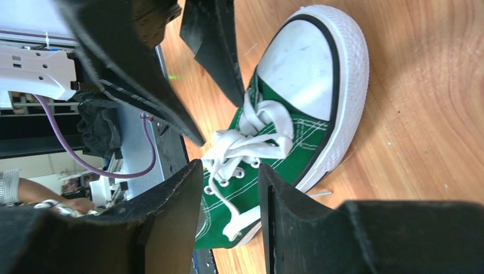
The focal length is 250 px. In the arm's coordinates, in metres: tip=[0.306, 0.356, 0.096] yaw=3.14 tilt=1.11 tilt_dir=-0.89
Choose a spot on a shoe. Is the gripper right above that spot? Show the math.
Shoe: at (289, 132)
Where the gripper would land: (281, 156)
Gap right in the picture ≈ 0.011 m
Gap up in the picture ≈ 0.018 m
Picture right, in the arm's axes = (cos(yaw), sin(yaw)) = (cos(3.14), sin(3.14)) = (-1.000, 0.002)
Picture up, in the arm's axes = (-sin(yaw), cos(yaw)) = (-0.002, -1.000)
Move = gap right · picture right + gap up · picture up = 0.011 · (-1.000, 0.002) + 0.018 · (-0.002, -1.000) = (-0.011, -0.018) m
Target = tip + move = (0.306, 0.356) + (-0.011, -0.018) = (0.295, 0.338) m
Distance to move = √((-0.011)² + (-0.018)²) = 0.021 m
Lined up (within 0.02 m)? 0.021 ≥ 0.02, so no
